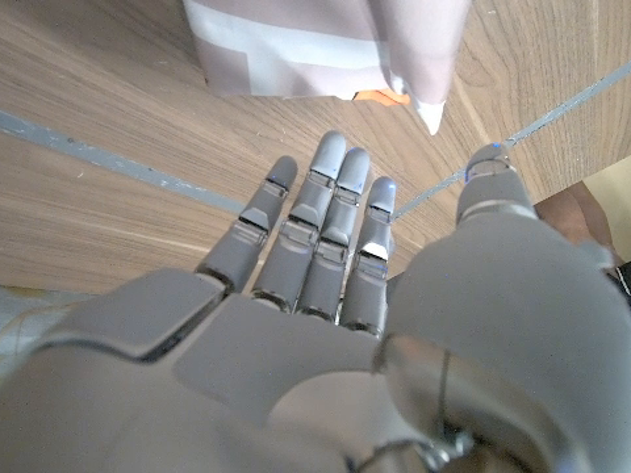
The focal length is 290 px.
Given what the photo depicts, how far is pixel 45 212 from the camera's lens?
0.303 m

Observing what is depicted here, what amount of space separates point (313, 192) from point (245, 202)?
232 millimetres

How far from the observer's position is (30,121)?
22.9cm

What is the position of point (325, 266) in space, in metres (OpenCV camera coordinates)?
(0.004, 0.011, 0.111)

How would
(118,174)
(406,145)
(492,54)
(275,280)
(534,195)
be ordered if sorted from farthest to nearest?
(534,195), (406,145), (118,174), (492,54), (275,280)

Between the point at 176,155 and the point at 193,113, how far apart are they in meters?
0.047

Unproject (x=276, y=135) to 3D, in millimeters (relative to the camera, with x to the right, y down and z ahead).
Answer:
(-34, -84, 273)

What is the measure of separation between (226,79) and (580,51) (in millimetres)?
309

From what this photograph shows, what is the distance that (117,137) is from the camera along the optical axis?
0.250 metres

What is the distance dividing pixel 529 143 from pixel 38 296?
25.12 inches

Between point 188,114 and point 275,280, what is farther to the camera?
point 188,114

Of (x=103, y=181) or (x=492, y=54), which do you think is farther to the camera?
(x=103, y=181)

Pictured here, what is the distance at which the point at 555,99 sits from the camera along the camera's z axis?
29.3 centimetres

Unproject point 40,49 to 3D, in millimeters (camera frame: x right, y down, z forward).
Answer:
(-162, -103, 193)

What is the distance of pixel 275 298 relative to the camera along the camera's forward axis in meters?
0.098

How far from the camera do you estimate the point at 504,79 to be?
0.263 meters

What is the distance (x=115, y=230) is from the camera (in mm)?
341

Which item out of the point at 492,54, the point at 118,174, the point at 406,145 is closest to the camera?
the point at 492,54

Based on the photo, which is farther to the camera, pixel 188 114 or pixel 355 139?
pixel 355 139

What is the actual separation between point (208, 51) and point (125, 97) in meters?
0.086

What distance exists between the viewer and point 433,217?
1.476 ft

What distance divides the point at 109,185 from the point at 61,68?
10.5 cm

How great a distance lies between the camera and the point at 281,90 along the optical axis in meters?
0.200
